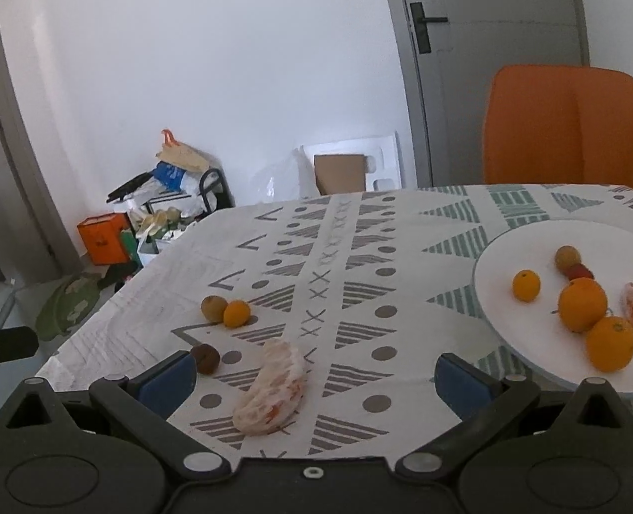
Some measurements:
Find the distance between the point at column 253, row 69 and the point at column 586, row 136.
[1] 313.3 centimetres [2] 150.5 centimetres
2
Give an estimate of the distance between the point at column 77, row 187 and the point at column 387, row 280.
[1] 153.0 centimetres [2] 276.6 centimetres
2
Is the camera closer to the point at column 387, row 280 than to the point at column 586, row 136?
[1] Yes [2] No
1
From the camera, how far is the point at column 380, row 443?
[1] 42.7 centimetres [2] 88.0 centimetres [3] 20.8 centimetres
3
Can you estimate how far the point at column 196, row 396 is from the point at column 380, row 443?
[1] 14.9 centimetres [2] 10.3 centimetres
1
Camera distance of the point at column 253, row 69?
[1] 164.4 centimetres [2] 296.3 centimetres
1
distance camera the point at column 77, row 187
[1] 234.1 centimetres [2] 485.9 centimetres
1
